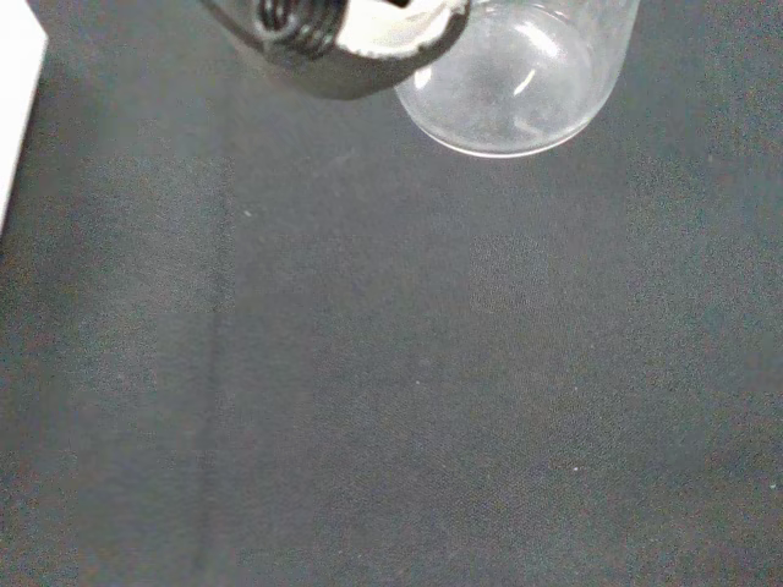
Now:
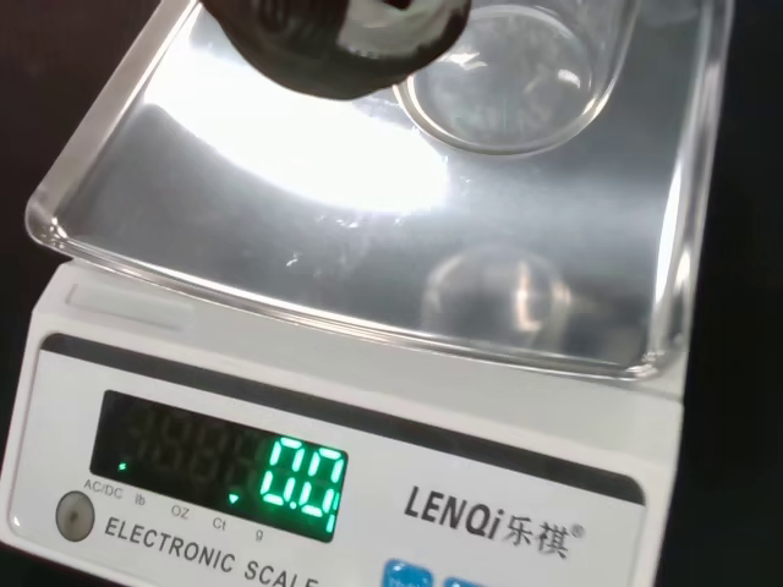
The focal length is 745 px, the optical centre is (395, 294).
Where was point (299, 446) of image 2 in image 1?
out of view
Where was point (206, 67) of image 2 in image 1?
out of view
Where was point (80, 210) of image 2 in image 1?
out of view
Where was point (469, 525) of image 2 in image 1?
out of view
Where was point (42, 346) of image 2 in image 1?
out of view
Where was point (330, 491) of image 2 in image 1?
out of view
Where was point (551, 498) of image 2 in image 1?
out of view
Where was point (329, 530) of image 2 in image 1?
out of view
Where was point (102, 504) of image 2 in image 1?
out of view
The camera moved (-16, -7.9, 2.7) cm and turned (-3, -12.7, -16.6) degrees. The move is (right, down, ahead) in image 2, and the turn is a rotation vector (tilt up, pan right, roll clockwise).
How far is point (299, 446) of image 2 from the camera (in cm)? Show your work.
Same point in image 1: out of view, so can't triangulate
Estimated depth: about 20.8 cm
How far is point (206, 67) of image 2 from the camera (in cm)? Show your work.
Same point in image 1: out of view, so can't triangulate
Estimated depth: about 25.7 cm
